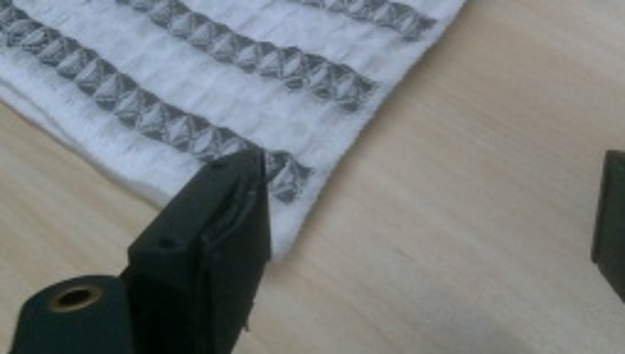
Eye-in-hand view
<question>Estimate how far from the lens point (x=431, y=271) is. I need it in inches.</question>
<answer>6</answer>
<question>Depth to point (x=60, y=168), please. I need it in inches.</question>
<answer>7</answer>
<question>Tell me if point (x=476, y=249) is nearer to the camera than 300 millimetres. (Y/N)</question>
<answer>Y</answer>
